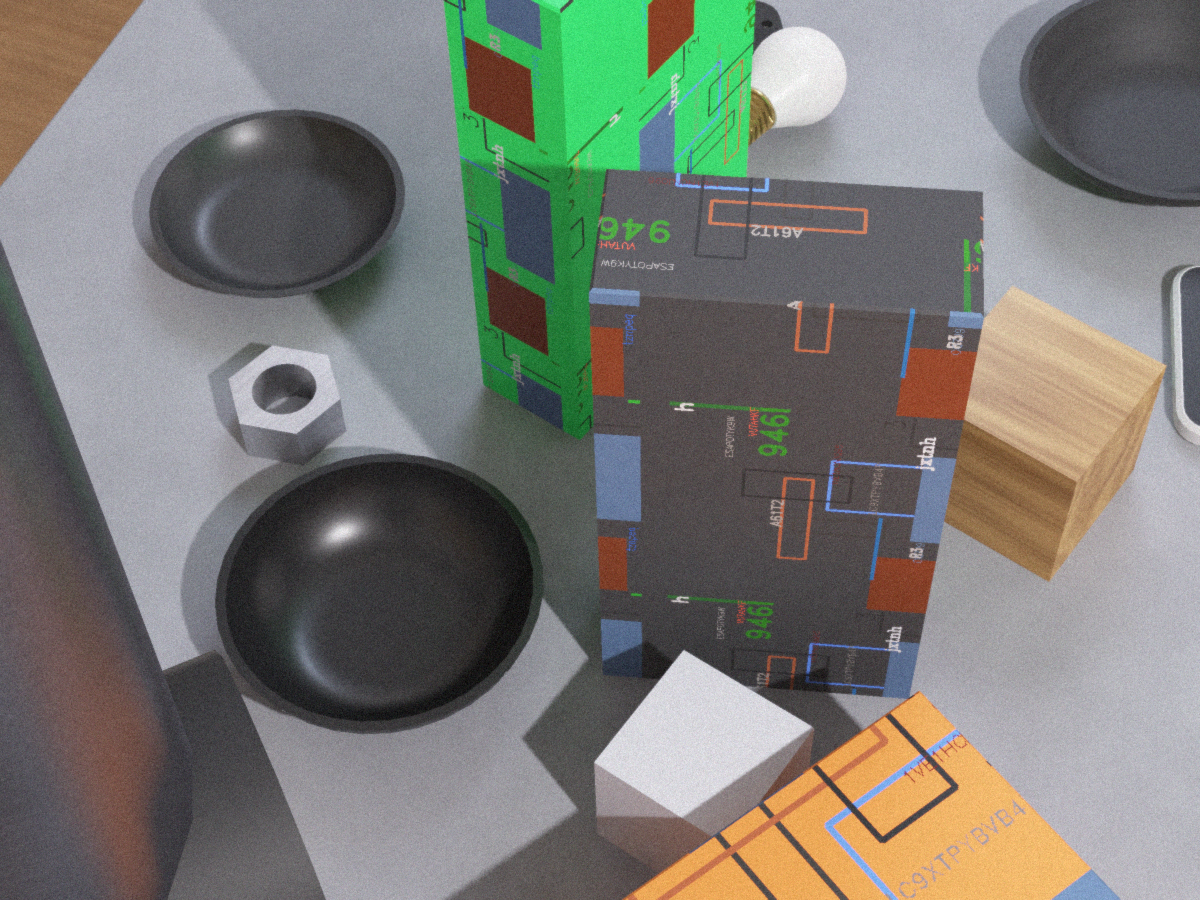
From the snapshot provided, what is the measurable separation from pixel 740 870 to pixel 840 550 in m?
0.09

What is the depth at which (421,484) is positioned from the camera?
2.097 feet

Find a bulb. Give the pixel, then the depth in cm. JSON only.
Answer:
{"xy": [794, 80], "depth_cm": 72.6}

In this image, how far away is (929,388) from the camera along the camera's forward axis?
19.55 inches

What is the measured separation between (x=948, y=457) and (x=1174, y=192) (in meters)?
0.22

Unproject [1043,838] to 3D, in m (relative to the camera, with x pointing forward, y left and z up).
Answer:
(0.520, -0.109, -0.096)

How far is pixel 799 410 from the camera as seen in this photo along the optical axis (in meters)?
0.51

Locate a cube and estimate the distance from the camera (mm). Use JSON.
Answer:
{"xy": [693, 763], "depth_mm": 556}

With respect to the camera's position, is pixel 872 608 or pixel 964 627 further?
pixel 964 627

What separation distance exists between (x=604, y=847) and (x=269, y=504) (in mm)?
143

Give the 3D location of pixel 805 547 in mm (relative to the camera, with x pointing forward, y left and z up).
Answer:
(555, -54, -26)

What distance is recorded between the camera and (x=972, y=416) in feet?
2.00

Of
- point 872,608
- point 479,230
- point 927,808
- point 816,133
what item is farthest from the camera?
point 816,133

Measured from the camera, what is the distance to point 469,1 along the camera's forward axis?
54.7 cm

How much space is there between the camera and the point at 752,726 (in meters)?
0.56

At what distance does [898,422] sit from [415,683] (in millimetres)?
181

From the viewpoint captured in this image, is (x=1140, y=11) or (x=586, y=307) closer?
(x=586, y=307)

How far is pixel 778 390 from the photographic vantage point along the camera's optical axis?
50.3 centimetres

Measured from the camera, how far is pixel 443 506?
64.0cm
